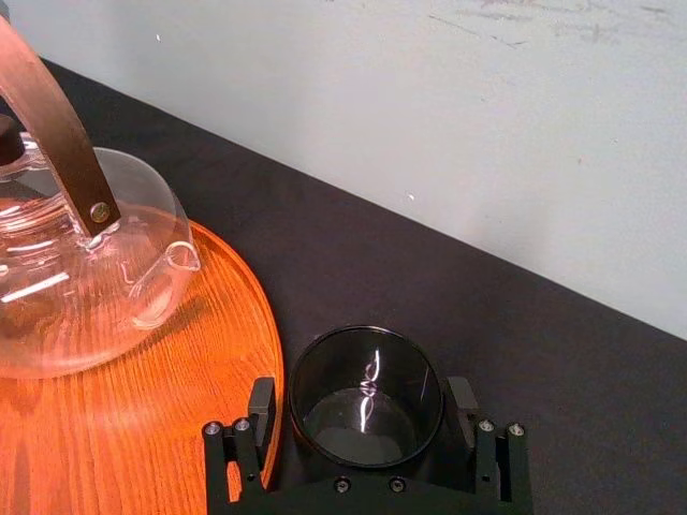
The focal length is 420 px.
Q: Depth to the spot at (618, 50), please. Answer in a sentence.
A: In this image, the depth of the spot at (618, 50) is roughly 21.1 cm.
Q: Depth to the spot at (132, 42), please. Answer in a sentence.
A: In this image, the depth of the spot at (132, 42) is roughly 44.8 cm.
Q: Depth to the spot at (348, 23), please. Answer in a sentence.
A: In this image, the depth of the spot at (348, 23) is roughly 28.9 cm.
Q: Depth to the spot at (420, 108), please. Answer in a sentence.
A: In this image, the depth of the spot at (420, 108) is roughly 29.4 cm.
